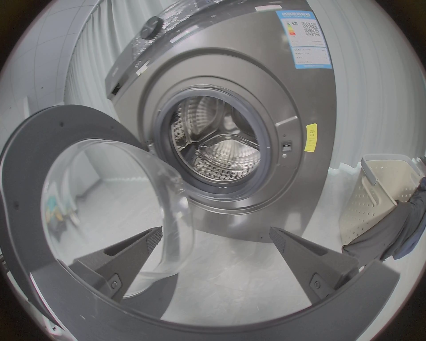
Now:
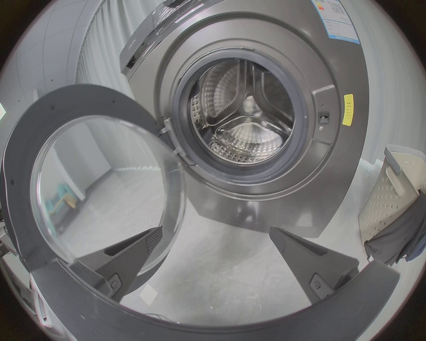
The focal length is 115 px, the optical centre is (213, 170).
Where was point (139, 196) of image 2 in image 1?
[129, 208]
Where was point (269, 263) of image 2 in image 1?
[253, 268]
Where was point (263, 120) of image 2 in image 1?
[241, 137]
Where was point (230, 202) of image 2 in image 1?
[214, 215]
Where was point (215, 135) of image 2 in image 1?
[198, 150]
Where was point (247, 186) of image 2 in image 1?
[225, 202]
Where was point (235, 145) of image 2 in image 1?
[217, 159]
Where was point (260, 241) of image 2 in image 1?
[243, 249]
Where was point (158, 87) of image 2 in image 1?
[141, 116]
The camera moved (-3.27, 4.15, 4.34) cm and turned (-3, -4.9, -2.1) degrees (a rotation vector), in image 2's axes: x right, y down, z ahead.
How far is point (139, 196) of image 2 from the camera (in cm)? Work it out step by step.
Match in image 1: (129, 208)
Lens distortion: too large to triangulate
Depth: about 108.8 cm
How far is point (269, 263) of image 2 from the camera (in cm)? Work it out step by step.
Match in image 1: (253, 268)
Lens distortion: too large to triangulate
Depth: about 34.3 cm
